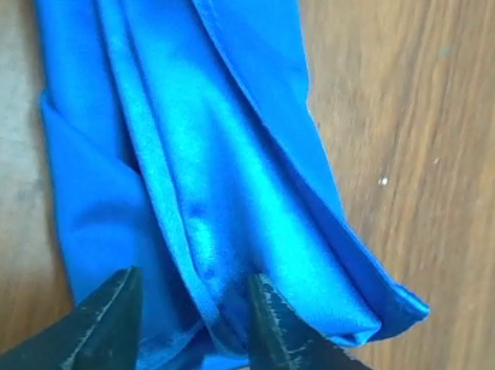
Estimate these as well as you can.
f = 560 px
Is the bright blue satin cloth napkin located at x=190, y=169 inside 45 mm of the manipulator's finger tips? Yes or no? -> Yes
